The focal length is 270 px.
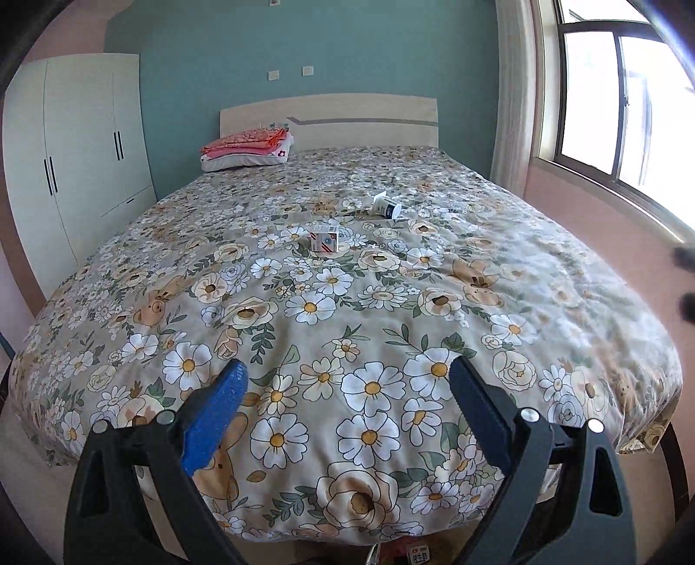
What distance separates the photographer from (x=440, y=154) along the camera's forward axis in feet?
5.663

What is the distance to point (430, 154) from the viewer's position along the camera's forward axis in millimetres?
1667

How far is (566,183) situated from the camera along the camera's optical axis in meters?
1.189

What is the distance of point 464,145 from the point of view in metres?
1.888

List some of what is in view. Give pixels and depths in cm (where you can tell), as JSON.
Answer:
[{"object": "flowered bed cover", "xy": [347, 304], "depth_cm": 42.4}, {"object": "pillow", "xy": [247, 150], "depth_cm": 149.4}, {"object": "window", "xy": [616, 100]}, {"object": "white wardrobe", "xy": [73, 160]}, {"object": "white tube", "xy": [386, 205], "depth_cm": 67.3}, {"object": "headboard", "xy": [329, 119], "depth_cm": 176.5}]

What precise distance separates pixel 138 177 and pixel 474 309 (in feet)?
9.072

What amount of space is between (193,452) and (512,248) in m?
0.688

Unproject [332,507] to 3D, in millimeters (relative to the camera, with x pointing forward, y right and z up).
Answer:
(198, -18, -217)

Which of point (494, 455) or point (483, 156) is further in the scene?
point (483, 156)

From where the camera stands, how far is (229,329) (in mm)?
369

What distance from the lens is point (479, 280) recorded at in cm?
46.2

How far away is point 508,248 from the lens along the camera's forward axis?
1.847ft

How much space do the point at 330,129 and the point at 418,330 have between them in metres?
1.957

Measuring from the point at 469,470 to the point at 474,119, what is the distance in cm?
243.0

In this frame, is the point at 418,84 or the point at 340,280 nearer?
the point at 340,280

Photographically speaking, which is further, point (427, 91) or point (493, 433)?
point (427, 91)

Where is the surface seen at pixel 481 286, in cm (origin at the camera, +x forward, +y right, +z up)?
(45.1, 24.3, 0.5)

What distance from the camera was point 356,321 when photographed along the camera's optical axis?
1.258 ft
